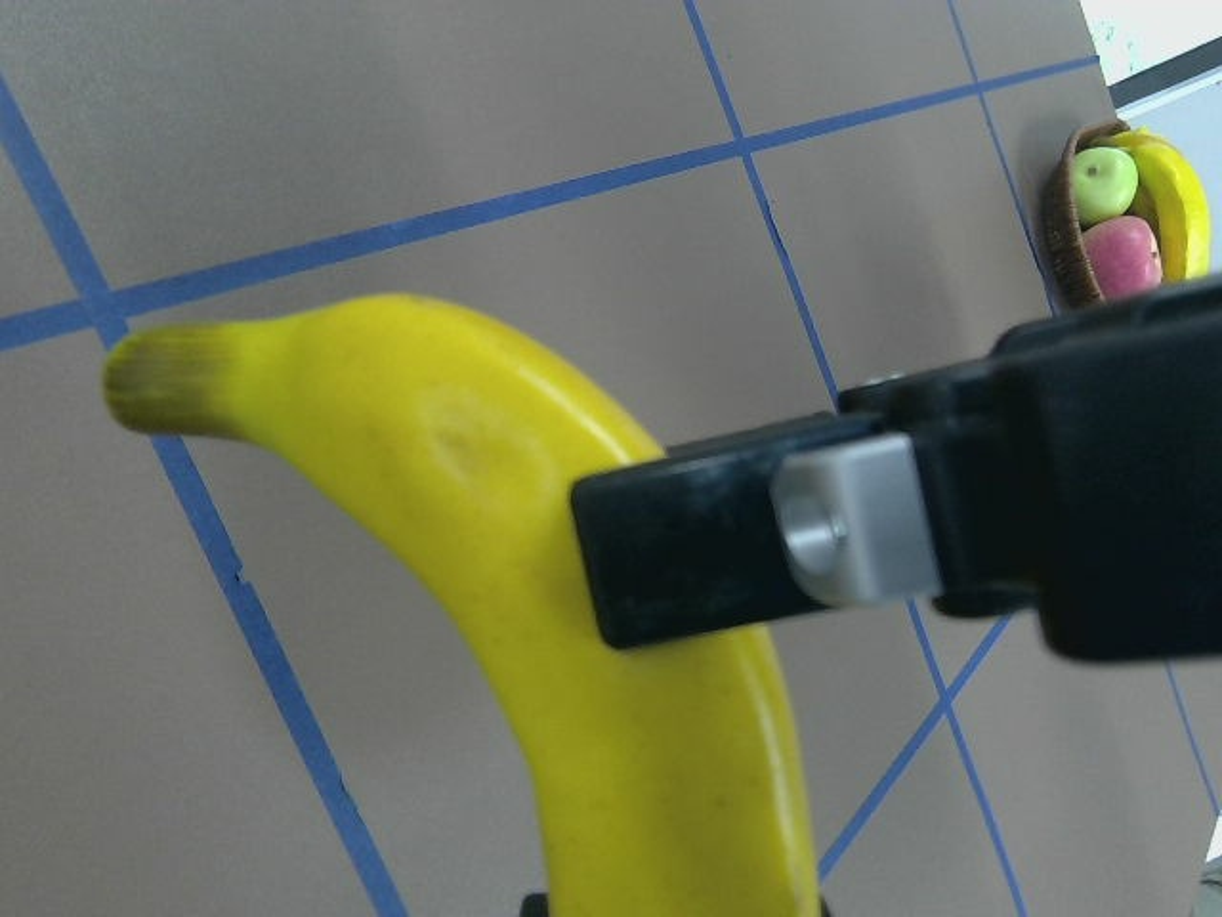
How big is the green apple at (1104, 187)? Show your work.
True size ≈ 6.7 cm
Edges: (1104, 148), (1104, 218)
Size in pixels = 218 - 148 = 70 px
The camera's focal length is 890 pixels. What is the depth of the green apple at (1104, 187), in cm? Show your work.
Depth = focal length · true size / size in pixels = 890 · 6.7 / 70 = 85.2 cm
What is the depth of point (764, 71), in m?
0.588
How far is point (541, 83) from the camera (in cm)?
45.2
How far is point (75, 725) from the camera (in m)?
0.276
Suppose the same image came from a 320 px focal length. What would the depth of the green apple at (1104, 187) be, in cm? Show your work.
Depth = focal length · true size / size in pixels = 320 · 6.7 / 70 = 30.6 cm
